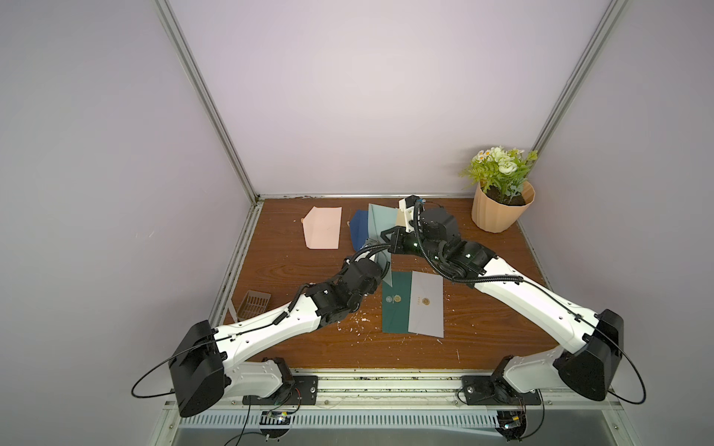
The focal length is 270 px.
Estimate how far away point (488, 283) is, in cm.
49.6
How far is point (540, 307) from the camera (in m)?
0.447
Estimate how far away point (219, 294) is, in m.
0.995
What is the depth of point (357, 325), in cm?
86.7
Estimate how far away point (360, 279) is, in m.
0.569
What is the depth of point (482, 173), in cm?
90.2
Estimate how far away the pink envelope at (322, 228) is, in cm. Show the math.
Actual size ~ 15.4 cm
Endpoints: (303, 228), (340, 228)
Size in the image = 340 - 303 = 37 px
Distance from the camera = focal length * actual size / size in the image = 270 * 15.4 / 37 = 112.4 cm
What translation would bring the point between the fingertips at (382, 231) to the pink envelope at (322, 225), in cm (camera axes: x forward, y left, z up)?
39.5, 23.0, 0.7
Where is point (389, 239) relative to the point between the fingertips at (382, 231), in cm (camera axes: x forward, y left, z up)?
-3.5, -1.4, -2.1
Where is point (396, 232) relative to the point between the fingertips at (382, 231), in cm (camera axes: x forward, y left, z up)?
-9.8, -2.6, 0.1
